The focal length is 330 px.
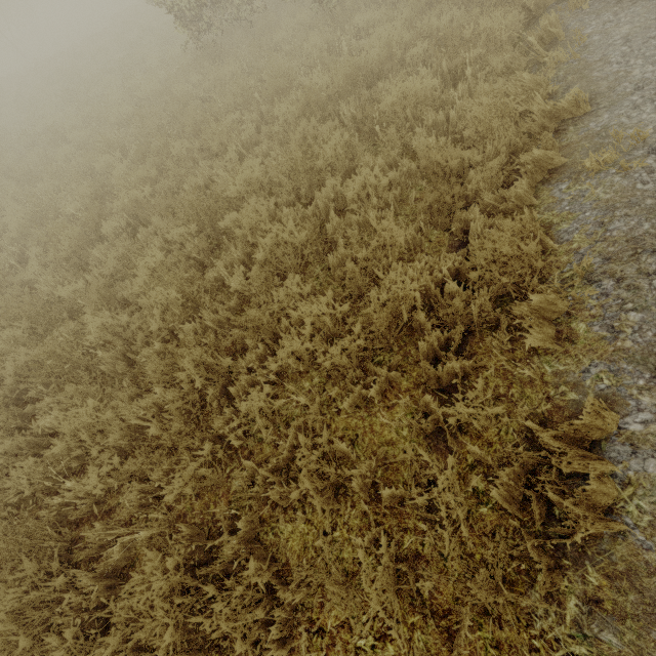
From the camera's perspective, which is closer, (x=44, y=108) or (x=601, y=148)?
(x=601, y=148)

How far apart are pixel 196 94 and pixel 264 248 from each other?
21.8 ft

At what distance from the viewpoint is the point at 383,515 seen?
2.52 metres

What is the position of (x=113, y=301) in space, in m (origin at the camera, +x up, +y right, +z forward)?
(0.38, -3.12, 4.77)

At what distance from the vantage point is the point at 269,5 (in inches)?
396

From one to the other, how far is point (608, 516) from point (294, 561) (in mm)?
1982

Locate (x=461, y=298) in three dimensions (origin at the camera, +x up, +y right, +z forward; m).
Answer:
(0.25, 1.13, 2.77)

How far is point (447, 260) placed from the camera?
317 centimetres

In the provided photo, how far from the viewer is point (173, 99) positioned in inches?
305

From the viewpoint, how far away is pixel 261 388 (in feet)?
10.7

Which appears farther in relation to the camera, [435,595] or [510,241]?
[510,241]

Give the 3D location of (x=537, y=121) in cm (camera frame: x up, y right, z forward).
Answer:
(226, 229, 358)

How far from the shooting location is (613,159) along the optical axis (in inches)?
116

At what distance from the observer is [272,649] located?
2.19 m

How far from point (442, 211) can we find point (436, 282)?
1077 millimetres

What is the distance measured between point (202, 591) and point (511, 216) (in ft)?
14.4

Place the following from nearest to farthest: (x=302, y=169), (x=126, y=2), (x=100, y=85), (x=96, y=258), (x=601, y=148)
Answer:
1. (x=601, y=148)
2. (x=302, y=169)
3. (x=96, y=258)
4. (x=100, y=85)
5. (x=126, y=2)

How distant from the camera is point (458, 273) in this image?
10.9 ft

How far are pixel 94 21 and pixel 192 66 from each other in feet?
102

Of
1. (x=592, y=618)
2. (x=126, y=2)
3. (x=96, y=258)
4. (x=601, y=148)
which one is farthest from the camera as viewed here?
(x=126, y=2)

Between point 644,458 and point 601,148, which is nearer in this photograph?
point 644,458

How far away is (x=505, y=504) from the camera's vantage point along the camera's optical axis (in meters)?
2.09
